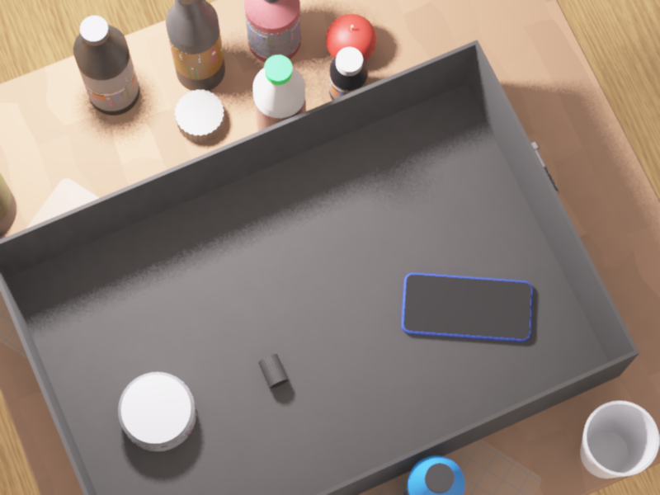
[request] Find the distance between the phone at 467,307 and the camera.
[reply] 185 centimetres
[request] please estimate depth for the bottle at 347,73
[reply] 185 centimetres
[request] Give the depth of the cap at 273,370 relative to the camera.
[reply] 181 centimetres
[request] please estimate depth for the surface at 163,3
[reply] 287 centimetres
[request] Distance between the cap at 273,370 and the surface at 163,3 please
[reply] 123 centimetres
